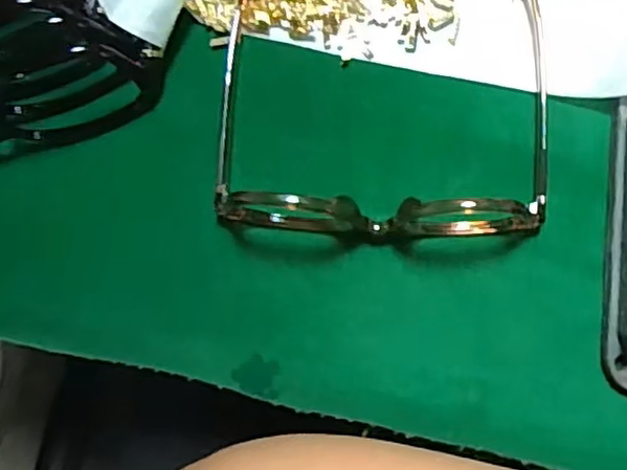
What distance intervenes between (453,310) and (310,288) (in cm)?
6.5

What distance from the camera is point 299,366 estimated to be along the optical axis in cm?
30.1

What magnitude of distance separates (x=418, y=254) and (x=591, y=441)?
0.108 meters

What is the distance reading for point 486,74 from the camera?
11.42 inches

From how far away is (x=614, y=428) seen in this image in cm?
27.7

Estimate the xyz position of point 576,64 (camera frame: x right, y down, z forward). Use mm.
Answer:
(119, -76, 273)

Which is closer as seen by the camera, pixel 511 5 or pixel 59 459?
pixel 511 5

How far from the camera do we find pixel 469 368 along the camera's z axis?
0.288m

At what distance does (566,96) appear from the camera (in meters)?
0.273

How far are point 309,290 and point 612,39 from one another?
18.1 cm

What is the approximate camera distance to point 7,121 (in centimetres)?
30.8

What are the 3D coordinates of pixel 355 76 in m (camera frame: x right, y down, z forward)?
(0.020, -0.074, 0.300)

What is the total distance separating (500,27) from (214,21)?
0.136 metres

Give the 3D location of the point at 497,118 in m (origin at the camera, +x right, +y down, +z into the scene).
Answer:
(0.086, -0.053, 0.291)

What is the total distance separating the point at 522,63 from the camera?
0.287m

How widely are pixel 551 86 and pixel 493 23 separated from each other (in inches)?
1.71

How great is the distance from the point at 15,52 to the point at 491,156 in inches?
8.57

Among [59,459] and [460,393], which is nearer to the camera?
[460,393]

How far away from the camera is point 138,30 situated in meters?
0.286

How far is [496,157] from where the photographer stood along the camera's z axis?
29.1cm
